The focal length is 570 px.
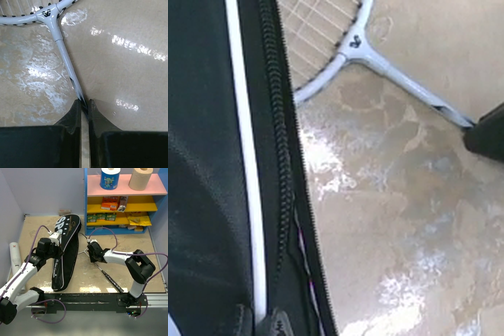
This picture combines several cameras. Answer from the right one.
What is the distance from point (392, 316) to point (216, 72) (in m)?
0.222

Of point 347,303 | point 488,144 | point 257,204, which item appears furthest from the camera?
point 488,144

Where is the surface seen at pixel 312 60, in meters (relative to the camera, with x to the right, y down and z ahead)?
(-0.014, -0.061, 0.331)

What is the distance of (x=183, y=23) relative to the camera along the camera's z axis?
0.141 meters

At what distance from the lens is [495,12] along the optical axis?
0.382 m

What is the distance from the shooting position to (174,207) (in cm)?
14.6

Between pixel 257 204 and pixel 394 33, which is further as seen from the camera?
pixel 394 33

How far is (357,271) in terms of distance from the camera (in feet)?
1.045

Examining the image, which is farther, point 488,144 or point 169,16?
point 488,144

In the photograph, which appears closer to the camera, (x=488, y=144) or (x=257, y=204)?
(x=257, y=204)

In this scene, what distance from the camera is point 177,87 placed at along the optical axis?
14.2 centimetres

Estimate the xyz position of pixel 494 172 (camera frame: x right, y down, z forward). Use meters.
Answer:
(0.098, 0.003, 0.361)

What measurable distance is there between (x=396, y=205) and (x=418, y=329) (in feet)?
0.239

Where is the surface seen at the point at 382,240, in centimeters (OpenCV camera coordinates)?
(2.6, 4.2, 32.7)

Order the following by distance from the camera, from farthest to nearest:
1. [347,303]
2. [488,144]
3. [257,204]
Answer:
[488,144] → [347,303] → [257,204]

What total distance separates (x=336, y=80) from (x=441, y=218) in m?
0.103

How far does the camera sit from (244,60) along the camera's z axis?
5.40 inches

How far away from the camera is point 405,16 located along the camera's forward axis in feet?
1.174

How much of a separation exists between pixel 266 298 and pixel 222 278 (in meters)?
0.017

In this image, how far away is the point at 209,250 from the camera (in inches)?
5.58

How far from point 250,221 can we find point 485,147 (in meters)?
0.240

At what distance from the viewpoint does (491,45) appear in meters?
0.376

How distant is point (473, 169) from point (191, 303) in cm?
24.4
